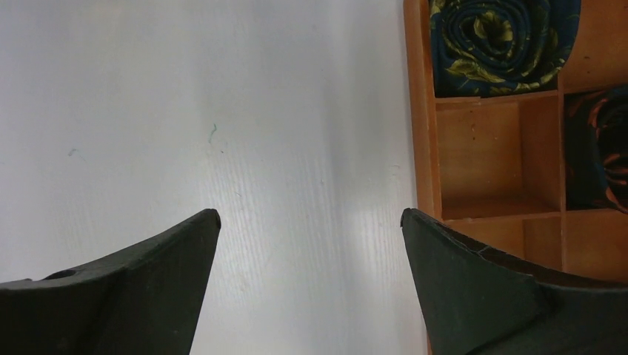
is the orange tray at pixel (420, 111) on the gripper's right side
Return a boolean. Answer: true
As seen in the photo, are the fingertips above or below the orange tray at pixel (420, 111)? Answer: below
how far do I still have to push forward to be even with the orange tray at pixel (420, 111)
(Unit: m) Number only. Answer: 0.105
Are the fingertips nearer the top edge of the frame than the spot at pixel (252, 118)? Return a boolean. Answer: false
